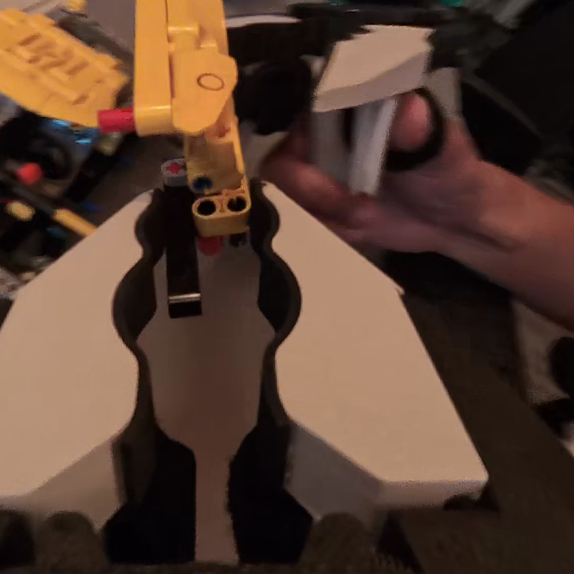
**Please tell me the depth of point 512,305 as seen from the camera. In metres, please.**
0.384 metres.

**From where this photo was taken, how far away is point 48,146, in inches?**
7.8 inches.

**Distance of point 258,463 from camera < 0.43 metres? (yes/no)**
Yes.

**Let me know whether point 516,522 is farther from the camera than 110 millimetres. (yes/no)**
No.

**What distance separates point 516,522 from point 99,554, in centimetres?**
4.7 centimetres.

